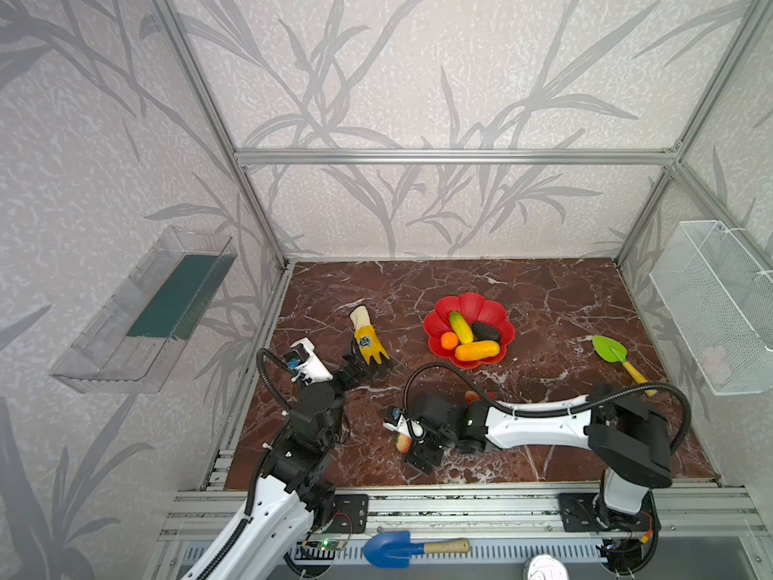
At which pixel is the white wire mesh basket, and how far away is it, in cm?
(755, 341), 61.5 cm
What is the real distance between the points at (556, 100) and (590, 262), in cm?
57.5
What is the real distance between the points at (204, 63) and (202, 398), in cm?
78.1
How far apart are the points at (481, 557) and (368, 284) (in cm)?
78.5
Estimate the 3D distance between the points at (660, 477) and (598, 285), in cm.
80.5
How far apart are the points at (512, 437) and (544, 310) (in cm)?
60.2
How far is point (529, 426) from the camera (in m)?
0.535
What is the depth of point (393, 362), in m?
0.983
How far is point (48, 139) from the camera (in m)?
0.525
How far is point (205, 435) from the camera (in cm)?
88.0
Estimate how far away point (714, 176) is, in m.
0.873
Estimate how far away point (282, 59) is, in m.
0.799
